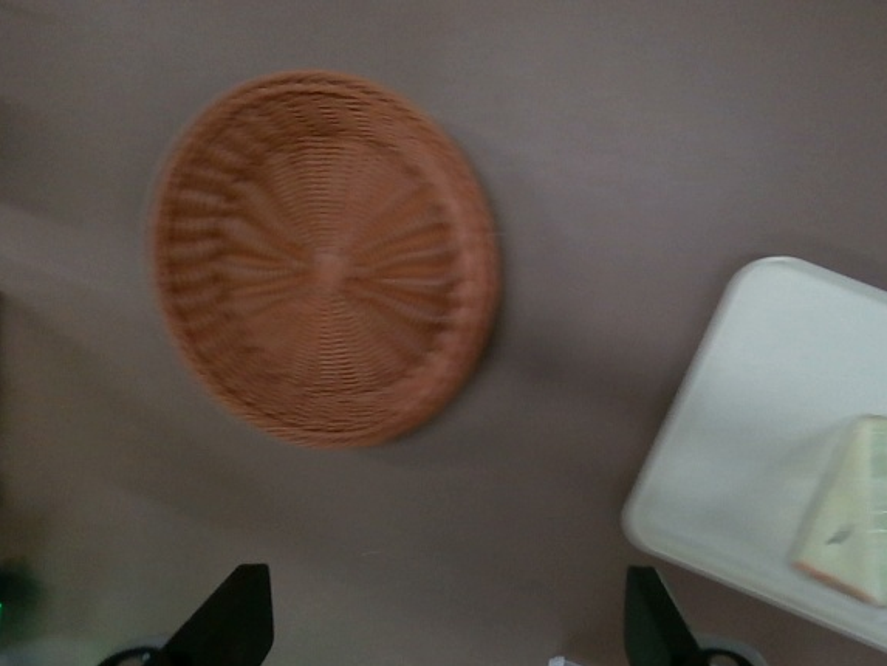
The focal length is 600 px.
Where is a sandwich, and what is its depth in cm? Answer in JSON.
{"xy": [875, 516], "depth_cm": 48.1}
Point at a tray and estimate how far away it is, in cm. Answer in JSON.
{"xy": [759, 420], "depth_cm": 48.3}
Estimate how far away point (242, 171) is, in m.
0.50
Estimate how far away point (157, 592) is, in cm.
64.9
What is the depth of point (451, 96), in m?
0.47
